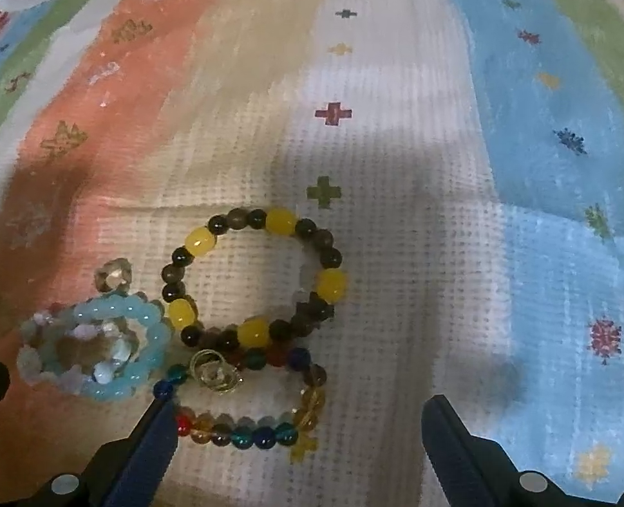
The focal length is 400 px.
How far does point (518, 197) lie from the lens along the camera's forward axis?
175mm

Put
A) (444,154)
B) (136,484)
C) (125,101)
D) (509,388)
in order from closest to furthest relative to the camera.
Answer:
(136,484) → (509,388) → (444,154) → (125,101)

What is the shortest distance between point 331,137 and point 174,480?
18.2 centimetres

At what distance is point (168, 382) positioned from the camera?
6.24 inches

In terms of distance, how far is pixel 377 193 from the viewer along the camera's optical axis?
18.4 cm

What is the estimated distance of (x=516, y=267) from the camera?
158 millimetres

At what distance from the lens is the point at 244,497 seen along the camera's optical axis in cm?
13.5

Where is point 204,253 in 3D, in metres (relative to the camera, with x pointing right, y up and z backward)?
(-0.051, 0.001, -0.184)

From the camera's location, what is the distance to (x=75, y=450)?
147mm

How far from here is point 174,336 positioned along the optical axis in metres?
0.170

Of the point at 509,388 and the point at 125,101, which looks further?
the point at 125,101

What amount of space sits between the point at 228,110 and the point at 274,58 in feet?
0.176

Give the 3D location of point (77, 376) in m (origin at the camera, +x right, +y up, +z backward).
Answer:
(-0.112, -0.055, -0.158)

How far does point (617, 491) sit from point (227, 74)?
1.043ft

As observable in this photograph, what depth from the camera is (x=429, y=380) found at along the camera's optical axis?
0.144m

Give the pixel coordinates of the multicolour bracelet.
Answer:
[256,399]

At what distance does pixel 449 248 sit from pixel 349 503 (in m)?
0.114

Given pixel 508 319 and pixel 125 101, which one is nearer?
pixel 508 319
